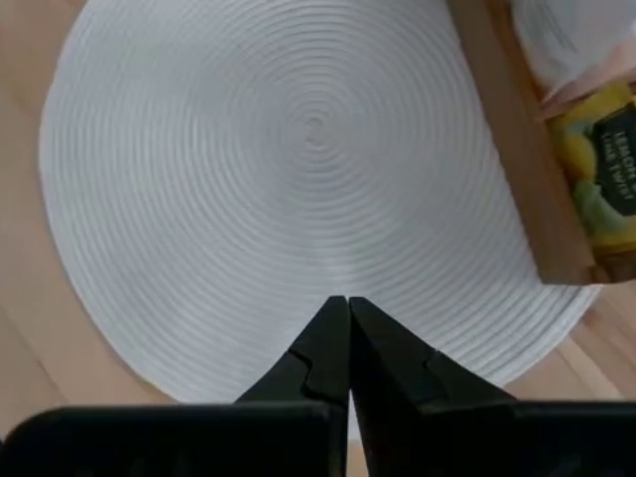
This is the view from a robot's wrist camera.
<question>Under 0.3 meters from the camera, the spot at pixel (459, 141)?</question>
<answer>Yes.</answer>
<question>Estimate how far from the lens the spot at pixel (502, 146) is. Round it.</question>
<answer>It's roughly 0.25 meters from the lens.</answer>
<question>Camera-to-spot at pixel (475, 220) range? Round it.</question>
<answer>Its depth is about 0.25 meters.</answer>
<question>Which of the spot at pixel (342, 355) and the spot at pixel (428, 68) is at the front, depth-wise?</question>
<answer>Looks like the spot at pixel (342, 355).</answer>
